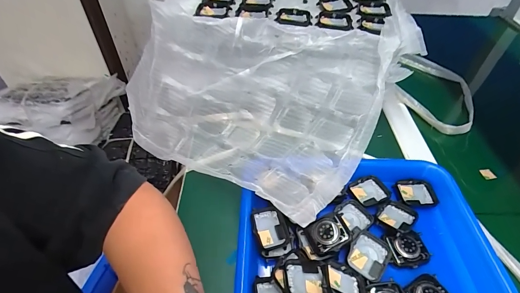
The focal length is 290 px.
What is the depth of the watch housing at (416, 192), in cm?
35.6
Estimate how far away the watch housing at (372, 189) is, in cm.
35.3
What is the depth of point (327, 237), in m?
0.299
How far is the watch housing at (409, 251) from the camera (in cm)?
30.0
